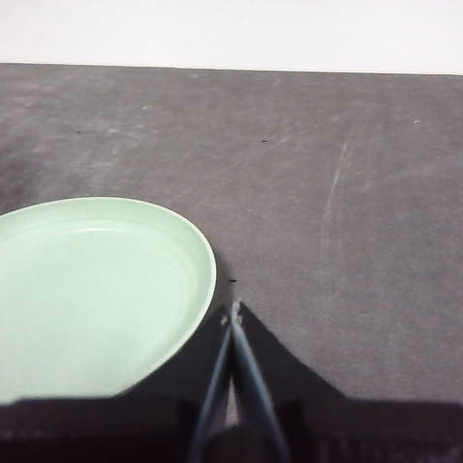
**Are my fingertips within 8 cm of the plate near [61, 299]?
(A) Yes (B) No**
(B)

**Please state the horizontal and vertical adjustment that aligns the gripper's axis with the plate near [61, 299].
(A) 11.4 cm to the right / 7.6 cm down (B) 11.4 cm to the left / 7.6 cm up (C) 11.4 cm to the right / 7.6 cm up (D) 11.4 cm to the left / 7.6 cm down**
(D)

